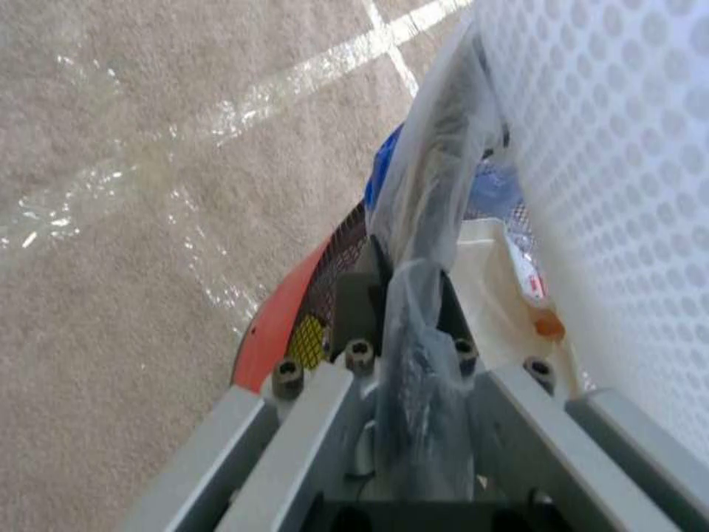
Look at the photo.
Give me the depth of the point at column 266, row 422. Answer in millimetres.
82 mm
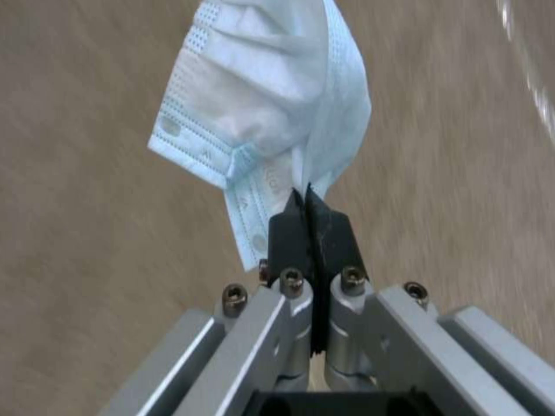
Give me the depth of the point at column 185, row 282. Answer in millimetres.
317 mm
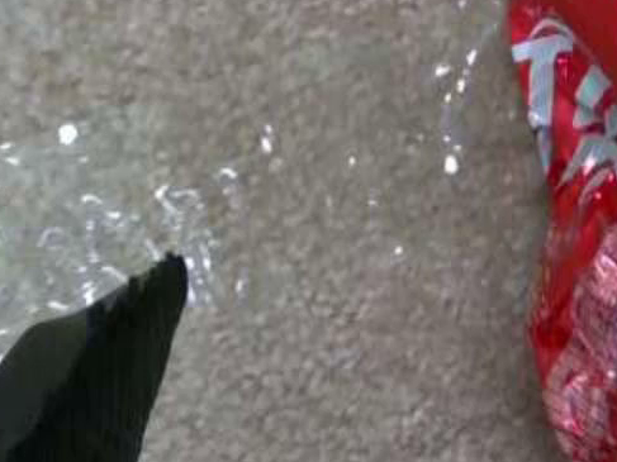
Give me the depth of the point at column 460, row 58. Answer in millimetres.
133 mm
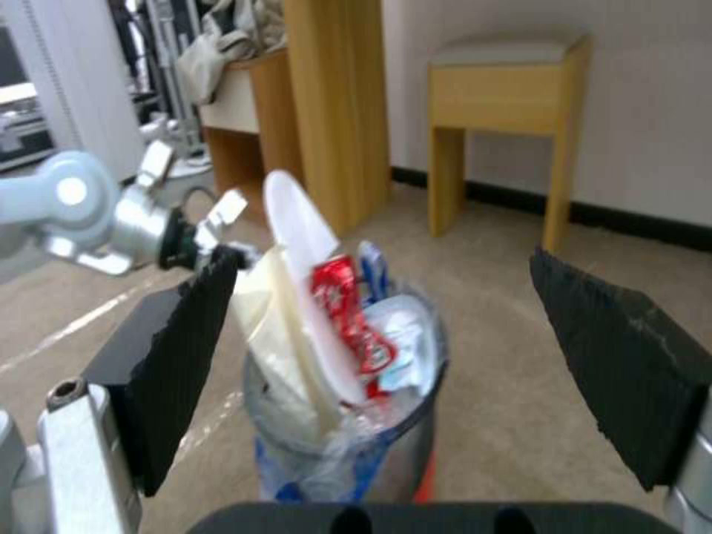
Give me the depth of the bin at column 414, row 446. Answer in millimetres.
339 mm
